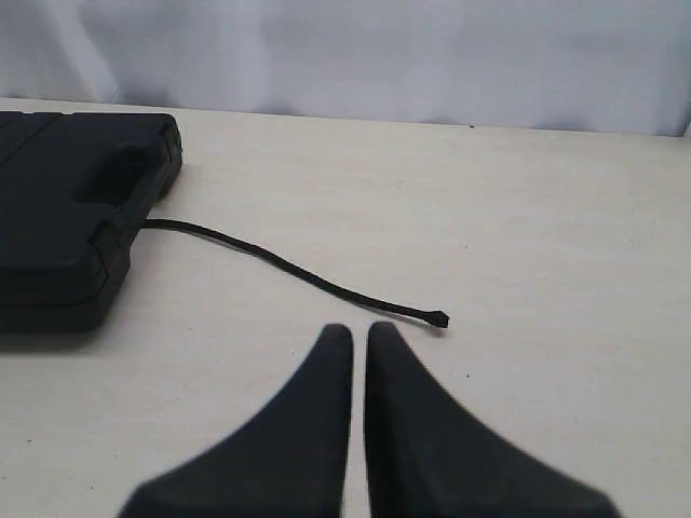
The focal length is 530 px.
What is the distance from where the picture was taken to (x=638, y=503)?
0.29 m

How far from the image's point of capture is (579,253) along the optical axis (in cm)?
48.4

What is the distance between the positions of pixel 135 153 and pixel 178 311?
0.520 ft

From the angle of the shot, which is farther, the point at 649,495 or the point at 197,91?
the point at 197,91

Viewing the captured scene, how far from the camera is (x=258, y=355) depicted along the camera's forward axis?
365mm

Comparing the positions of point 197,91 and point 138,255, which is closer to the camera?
point 138,255

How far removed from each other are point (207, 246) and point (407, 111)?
1.206 ft

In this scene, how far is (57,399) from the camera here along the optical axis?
0.33 m

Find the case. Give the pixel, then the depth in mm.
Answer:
(65, 216), 371 mm

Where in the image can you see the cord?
(314, 281)

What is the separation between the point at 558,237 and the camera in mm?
505

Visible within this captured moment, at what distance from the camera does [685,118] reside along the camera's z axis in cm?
70.9

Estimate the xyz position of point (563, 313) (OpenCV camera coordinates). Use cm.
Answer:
(17.0, 5.9, 41.5)

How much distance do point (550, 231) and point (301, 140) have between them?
1.011 ft

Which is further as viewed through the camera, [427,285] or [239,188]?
[239,188]

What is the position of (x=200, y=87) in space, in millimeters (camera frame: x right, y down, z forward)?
(-191, -198, 709)

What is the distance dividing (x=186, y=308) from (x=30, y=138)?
217 millimetres

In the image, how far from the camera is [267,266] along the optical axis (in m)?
0.45

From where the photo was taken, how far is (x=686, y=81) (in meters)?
0.68
